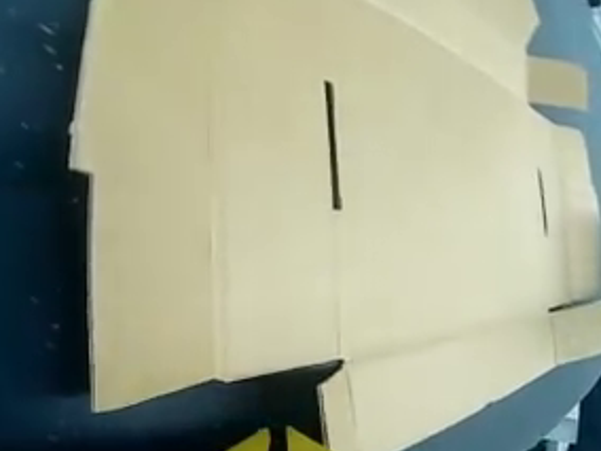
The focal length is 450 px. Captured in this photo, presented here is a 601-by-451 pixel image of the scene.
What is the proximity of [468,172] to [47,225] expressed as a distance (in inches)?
7.08

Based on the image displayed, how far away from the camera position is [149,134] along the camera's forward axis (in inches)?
3.86

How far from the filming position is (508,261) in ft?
0.732

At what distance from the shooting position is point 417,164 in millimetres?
175

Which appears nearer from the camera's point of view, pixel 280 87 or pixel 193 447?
pixel 193 447

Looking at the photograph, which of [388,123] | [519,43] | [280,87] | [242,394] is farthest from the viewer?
[519,43]

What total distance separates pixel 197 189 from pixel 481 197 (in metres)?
0.152

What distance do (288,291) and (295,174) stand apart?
0.035 metres

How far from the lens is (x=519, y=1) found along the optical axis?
290 mm

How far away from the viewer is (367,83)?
0.528 ft

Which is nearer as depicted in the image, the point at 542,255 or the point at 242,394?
the point at 242,394

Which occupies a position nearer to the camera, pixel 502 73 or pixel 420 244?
pixel 420 244

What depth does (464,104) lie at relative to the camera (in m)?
0.210

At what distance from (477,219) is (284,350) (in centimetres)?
12.6

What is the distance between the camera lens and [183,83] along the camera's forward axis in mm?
107

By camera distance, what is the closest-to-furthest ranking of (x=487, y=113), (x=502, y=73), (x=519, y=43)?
(x=487, y=113) < (x=502, y=73) < (x=519, y=43)

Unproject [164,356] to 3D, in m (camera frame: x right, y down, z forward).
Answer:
(-0.031, 0.030, 0.096)

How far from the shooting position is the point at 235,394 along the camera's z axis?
112 mm

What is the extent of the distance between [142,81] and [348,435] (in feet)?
0.393

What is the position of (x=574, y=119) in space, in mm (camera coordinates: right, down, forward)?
(267, -110, 369)

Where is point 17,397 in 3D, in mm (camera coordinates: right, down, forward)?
(-61, 35, 76)

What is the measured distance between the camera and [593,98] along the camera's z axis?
468 millimetres

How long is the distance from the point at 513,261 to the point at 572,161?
0.480 feet
